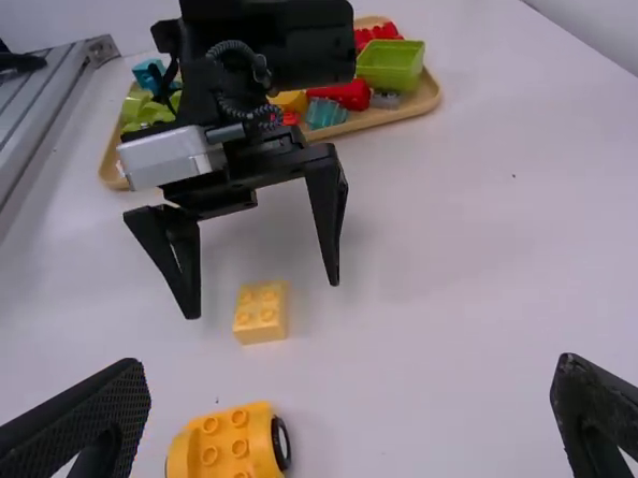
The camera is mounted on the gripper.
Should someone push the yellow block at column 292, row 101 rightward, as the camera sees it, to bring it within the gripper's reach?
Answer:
yes
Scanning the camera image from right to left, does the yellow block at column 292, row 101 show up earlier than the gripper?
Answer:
no
